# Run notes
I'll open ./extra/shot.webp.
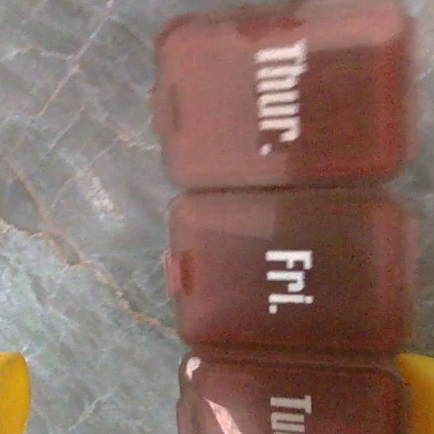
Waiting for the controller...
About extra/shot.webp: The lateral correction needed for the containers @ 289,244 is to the right.
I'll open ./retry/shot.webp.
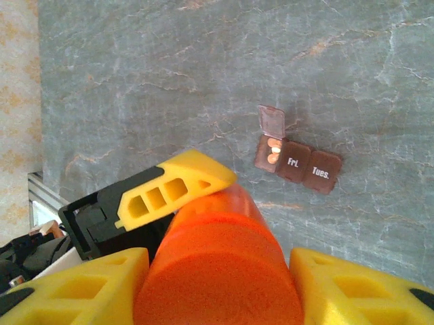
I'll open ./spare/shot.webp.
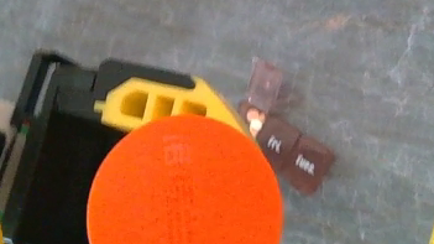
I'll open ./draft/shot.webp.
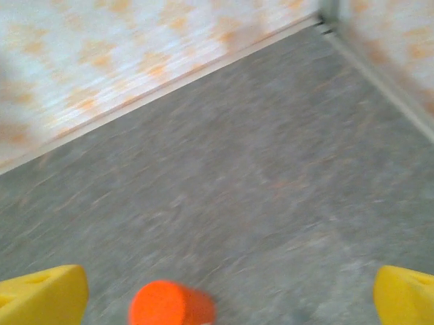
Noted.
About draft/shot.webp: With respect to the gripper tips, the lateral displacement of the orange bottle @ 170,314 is 5.1 centimeters left.
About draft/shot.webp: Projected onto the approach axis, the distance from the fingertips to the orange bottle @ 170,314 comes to 9.5 centimeters.
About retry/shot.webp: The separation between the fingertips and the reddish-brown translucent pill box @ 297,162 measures 19.1 centimeters.
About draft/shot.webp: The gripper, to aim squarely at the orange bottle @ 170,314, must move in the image down.
